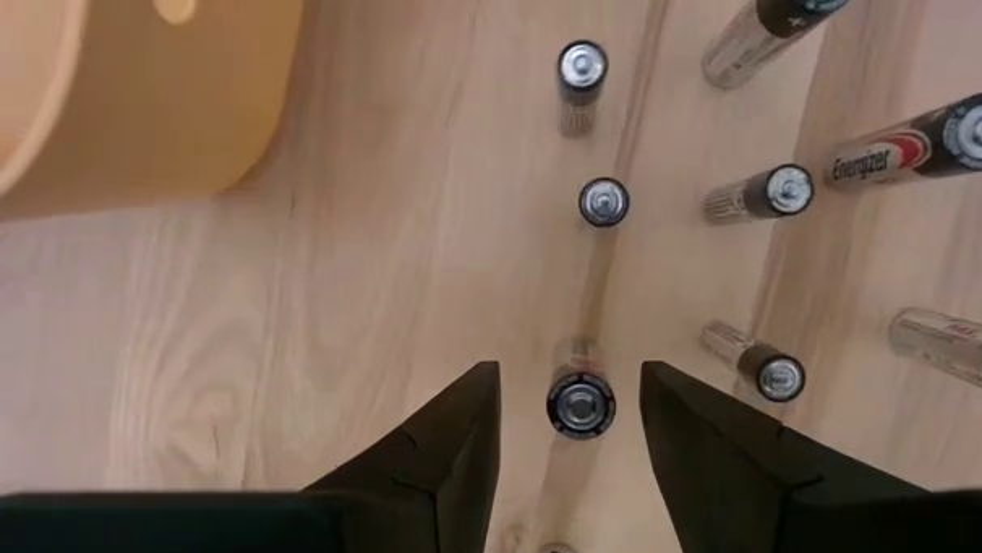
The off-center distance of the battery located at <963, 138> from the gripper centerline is 2.7 inches right.
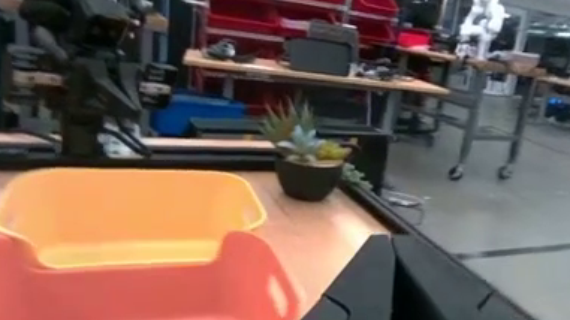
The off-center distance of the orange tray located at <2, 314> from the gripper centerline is 9.4 inches left.
